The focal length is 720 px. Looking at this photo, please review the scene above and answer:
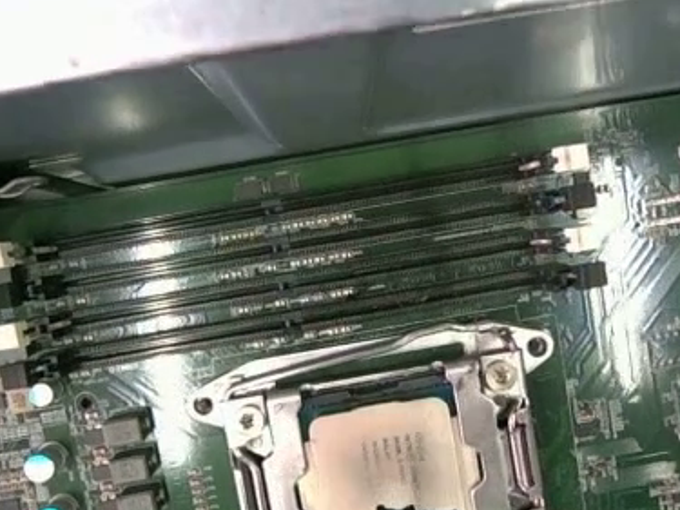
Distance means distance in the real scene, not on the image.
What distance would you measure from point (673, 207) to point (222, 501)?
0.153 m

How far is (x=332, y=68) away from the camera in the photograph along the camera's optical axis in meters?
0.106

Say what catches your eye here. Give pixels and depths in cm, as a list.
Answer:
- cpu [374, 458]: 19.5 cm

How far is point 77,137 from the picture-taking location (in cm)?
15.2

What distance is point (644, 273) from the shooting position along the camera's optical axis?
0.656 feet

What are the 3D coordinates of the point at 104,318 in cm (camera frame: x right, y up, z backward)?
(-6.5, -1.8, -20.0)

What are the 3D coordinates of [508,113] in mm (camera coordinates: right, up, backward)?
(45, 38, -191)

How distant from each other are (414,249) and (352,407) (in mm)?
46

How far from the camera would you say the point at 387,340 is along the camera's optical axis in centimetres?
20.0

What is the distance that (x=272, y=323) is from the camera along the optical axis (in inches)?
7.91

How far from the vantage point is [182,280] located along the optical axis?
0.201 meters

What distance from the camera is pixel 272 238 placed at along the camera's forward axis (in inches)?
7.86

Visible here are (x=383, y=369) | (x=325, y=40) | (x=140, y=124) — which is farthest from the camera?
(x=383, y=369)

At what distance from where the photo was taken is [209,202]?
0.200 meters

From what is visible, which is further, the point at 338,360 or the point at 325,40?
the point at 338,360

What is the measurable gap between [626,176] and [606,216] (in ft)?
0.041

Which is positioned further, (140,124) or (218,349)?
(218,349)
